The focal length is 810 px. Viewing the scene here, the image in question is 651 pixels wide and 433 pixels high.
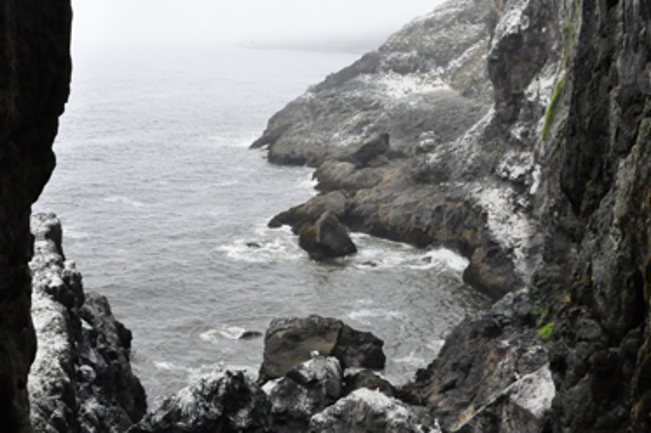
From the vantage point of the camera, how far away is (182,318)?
42.1 metres

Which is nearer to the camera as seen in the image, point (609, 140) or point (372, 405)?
point (609, 140)

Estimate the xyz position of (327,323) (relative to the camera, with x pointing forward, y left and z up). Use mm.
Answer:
(36593, -44, -4768)

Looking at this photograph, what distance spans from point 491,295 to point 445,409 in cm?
1585

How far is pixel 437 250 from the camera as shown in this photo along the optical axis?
172ft

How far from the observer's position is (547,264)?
105 ft

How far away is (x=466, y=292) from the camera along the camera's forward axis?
45577 mm

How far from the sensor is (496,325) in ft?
105

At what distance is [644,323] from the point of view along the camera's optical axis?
12665mm

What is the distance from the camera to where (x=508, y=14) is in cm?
5537

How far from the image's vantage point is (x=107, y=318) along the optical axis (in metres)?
34.6

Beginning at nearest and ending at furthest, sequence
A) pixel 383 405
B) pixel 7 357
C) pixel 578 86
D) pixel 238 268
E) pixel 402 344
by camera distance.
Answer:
pixel 7 357, pixel 578 86, pixel 383 405, pixel 402 344, pixel 238 268

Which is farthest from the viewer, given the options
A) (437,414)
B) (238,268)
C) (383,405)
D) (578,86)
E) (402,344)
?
(238,268)

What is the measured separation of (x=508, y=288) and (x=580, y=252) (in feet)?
90.4

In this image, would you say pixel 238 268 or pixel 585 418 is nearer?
pixel 585 418

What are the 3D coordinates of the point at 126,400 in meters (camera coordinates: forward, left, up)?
(29.62, 7.31, -6.77)

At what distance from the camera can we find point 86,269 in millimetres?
49930

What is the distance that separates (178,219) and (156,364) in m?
26.8

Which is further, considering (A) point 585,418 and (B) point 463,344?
(B) point 463,344

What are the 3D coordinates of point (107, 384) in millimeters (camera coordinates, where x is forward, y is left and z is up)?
(27258, 7395, -5716)

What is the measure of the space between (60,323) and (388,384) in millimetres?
12982

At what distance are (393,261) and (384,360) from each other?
1488 cm

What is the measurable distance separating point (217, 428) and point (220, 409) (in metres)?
0.56
